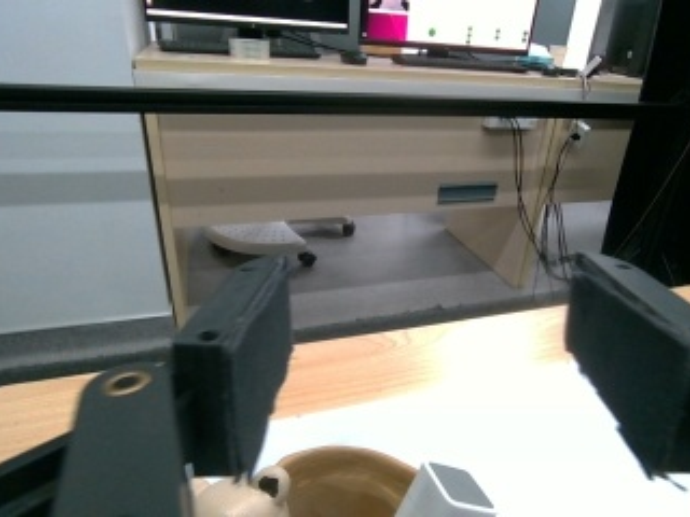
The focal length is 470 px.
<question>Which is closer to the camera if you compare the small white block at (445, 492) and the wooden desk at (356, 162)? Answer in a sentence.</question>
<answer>The small white block sits closer.</answer>
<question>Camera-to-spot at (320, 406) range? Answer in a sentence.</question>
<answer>I'd estimate 0.32 m.</answer>
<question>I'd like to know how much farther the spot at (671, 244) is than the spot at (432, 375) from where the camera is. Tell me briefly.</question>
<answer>Roughly 0.94 m farther from the camera.</answer>
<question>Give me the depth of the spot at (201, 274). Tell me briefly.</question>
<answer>Close to 1.66 m.</answer>
